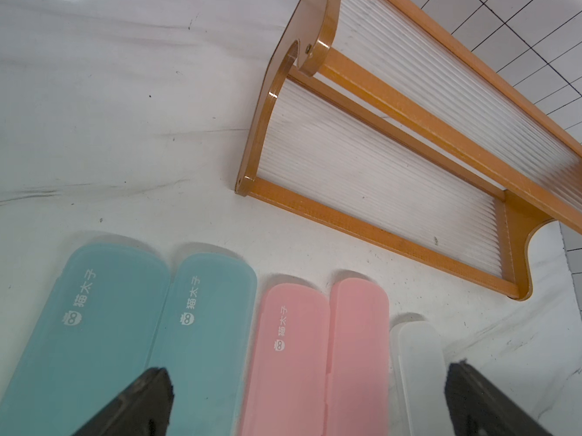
the teal case at [200, 348] offset from gripper (L/R):
8.0 centimeters to the left.
remaining stroke from the jaw tips to the teal case at [200, 348]:
10.5 centimeters.
